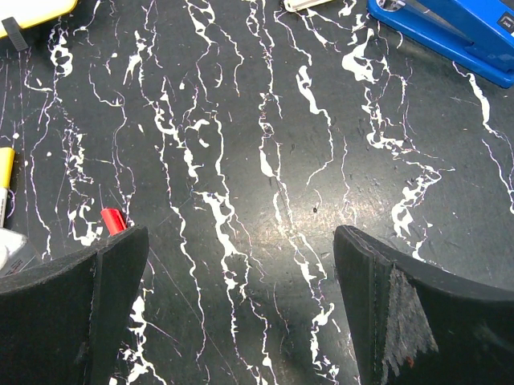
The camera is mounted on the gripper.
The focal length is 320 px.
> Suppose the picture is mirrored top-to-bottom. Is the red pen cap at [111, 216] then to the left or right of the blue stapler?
left
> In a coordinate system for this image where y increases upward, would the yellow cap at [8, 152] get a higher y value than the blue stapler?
no
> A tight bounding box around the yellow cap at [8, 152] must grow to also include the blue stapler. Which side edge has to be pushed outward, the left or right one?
right
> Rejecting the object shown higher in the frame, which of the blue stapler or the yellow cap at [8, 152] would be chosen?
the yellow cap
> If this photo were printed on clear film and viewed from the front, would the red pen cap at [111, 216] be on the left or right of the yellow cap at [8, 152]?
right
